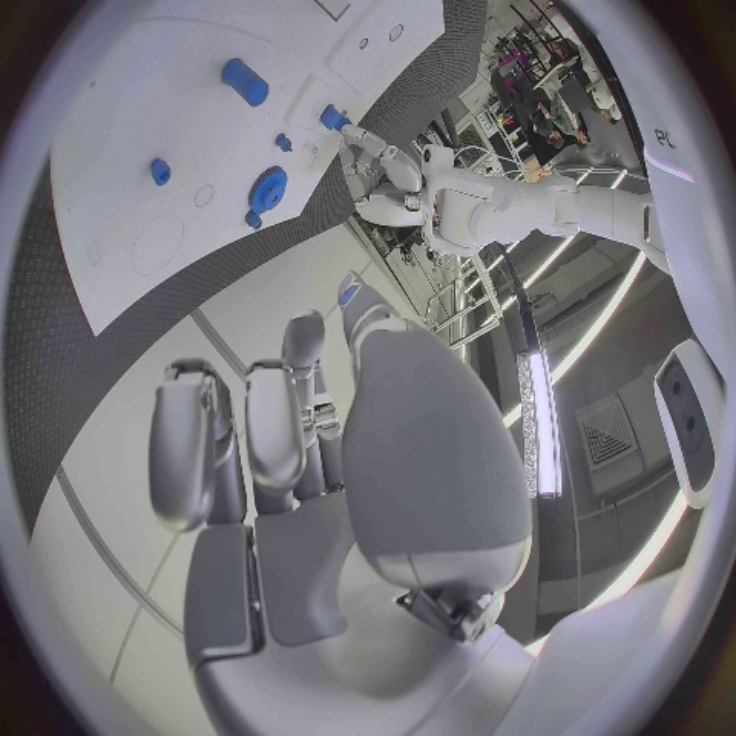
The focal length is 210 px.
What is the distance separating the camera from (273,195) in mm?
231

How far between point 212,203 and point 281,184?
0.325 feet

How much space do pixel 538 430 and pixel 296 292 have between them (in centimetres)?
131.9

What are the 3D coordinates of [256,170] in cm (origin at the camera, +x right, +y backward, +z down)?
(-12.8, -19.2, -19.5)

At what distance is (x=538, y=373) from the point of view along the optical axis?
50.0 cm

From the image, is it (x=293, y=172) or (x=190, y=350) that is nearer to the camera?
(x=293, y=172)

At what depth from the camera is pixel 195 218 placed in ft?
0.539

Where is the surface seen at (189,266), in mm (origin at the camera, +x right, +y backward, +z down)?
(-231, -210, -110)

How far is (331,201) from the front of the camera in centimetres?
49.1

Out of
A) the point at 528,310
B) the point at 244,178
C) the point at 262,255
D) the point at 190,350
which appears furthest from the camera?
the point at 190,350

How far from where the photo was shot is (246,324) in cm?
106.8

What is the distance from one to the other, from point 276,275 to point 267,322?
0.261 meters

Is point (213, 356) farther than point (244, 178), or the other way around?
point (213, 356)

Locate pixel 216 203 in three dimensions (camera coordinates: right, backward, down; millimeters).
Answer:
(-167, -177, -154)

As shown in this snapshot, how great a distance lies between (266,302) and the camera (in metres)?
1.140

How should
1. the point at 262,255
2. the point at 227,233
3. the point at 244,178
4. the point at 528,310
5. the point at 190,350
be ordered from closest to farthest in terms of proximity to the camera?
the point at 244,178
the point at 227,233
the point at 262,255
the point at 528,310
the point at 190,350

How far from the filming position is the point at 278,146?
0.185 m

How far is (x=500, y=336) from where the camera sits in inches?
89.79

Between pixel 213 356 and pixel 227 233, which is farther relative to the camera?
pixel 213 356

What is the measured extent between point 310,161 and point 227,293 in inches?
40.43

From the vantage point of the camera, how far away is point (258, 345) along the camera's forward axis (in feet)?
3.580

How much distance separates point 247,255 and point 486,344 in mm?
2770

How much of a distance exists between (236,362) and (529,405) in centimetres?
130.3
